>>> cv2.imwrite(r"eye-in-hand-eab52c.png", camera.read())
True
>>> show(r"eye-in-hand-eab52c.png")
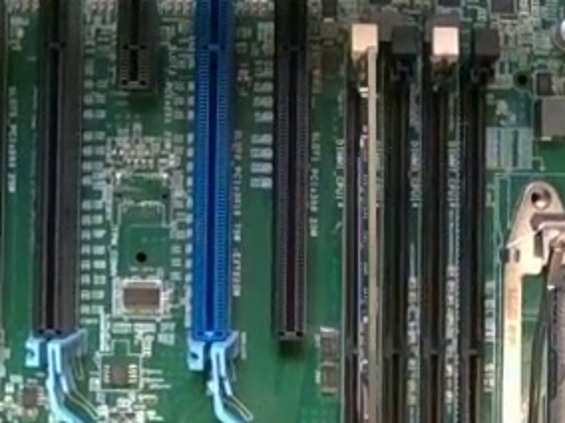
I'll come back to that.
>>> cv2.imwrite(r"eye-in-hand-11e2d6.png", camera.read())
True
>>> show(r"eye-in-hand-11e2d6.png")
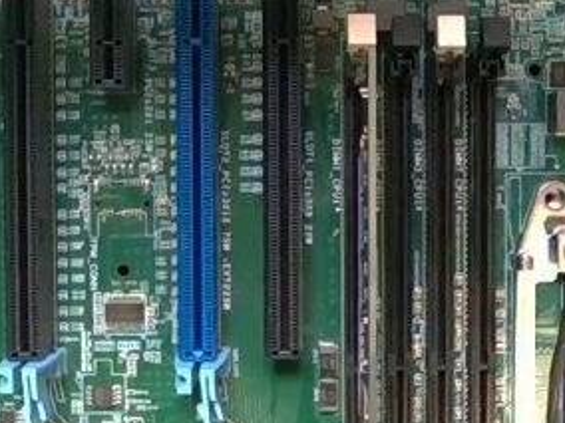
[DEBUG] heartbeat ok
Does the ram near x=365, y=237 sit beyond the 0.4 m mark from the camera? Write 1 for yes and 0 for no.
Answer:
0
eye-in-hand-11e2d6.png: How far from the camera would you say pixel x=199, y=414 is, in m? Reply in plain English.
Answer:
0.197 m, roughly.
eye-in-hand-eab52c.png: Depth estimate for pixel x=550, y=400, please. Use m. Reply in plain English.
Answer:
The depth is 0.211 m.
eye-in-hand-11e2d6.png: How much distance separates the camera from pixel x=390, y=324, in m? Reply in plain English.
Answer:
Approximately 0.195 m.
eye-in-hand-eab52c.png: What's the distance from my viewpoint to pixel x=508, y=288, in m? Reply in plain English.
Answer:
Depth: 0.211 m.
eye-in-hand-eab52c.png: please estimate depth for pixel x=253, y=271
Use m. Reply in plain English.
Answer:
0.212 m.
